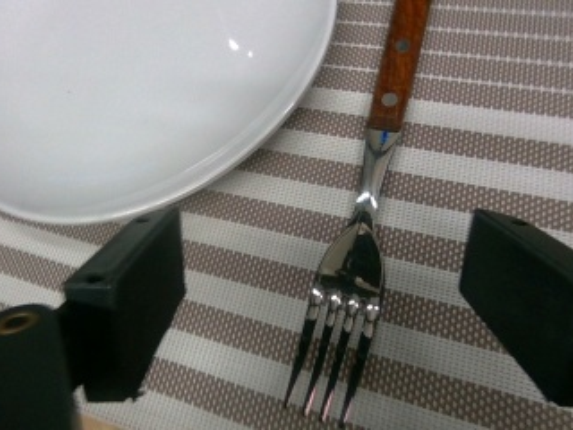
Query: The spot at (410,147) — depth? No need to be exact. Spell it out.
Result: fifteen centimetres
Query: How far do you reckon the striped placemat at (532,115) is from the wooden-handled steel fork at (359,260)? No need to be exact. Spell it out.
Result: nine centimetres
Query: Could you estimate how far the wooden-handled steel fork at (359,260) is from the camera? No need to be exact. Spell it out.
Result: fourteen centimetres
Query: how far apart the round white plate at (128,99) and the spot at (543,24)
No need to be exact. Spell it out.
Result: eighteen centimetres
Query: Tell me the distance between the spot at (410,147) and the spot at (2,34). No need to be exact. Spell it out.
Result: twenty-two centimetres
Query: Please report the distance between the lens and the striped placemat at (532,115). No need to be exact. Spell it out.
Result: fifteen centimetres
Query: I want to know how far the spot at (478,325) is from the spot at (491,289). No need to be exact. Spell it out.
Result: five centimetres
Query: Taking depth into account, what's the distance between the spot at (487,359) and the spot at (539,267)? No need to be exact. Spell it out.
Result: seven centimetres
